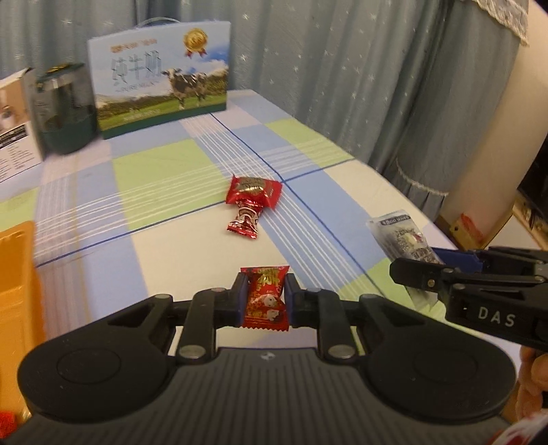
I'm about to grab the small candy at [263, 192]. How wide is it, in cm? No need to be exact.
around 3 cm

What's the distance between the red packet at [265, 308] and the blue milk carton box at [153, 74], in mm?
around 452 mm

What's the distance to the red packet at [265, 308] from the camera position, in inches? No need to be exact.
around 5 in

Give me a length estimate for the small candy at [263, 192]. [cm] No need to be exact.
around 6 cm

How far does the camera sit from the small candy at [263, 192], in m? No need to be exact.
around 0.31 m

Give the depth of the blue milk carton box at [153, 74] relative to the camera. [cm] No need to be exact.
around 38 cm

